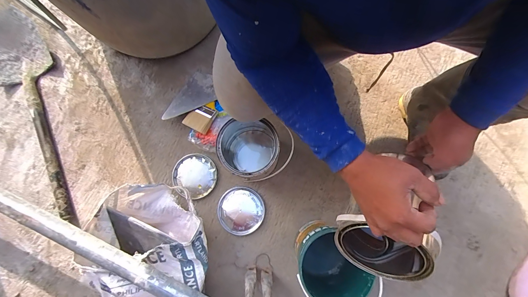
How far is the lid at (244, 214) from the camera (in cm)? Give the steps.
Edge pixels: (241, 186), (241, 236)
True size ≈ 16.2 cm
Size in the image = 236 - 186 = 50 px
Focal length ≈ 240 px
Distance from the camera = focal length * true size / size in the image = 240 * 16.2 / 50 = 77.8 cm
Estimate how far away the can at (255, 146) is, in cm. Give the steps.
Edge pixels: (215, 150), (294, 150)
True size ≈ 22.9 cm
Size in the image = 294 - 215 = 79 px
Distance from the camera = focal length * true size / size in the image = 240 * 22.9 / 79 = 69.6 cm
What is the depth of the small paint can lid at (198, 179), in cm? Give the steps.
Edge pixels: (195, 153), (195, 200)
True size ≈ 15.6 cm
Size in the image = 200 - 153 = 47 px
Distance from the camera = focal length * true size / size in the image = 240 * 15.6 / 47 = 79.7 cm
